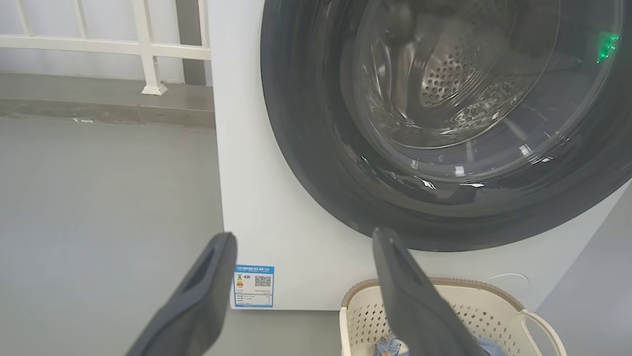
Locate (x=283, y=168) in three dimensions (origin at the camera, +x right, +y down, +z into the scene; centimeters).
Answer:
(-4.0, -1.2, 43.2)

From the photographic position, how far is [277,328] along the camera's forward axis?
0.58 m

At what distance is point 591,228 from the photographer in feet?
1.75

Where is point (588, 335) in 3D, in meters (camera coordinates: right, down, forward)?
(0.507, 0.294, 0.633)

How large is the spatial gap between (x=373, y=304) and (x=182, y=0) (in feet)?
3.24

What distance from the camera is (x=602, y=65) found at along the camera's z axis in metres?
0.38

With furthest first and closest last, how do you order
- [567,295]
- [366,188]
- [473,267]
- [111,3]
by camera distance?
[111,3]
[567,295]
[473,267]
[366,188]

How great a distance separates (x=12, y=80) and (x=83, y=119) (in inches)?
12.01

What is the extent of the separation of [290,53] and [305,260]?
1.012ft

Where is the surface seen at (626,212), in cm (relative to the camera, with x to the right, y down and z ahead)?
(91.2, 10.1, 100.1)

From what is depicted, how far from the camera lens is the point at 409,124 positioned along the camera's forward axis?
1.490 feet

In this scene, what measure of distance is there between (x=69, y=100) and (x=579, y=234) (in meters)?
1.38

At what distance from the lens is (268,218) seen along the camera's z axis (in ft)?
1.56

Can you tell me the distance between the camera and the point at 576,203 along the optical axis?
0.44m

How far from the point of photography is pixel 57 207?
782 millimetres

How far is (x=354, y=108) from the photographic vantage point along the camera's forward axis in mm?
401

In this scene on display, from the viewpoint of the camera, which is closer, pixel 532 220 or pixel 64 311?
pixel 532 220

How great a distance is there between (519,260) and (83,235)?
2.725ft

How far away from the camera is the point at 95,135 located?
42.19 inches

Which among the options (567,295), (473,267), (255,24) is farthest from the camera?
(567,295)

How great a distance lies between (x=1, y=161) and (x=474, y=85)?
114.7 cm

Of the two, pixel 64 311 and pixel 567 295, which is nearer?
pixel 64 311

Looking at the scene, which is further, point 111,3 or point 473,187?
point 111,3
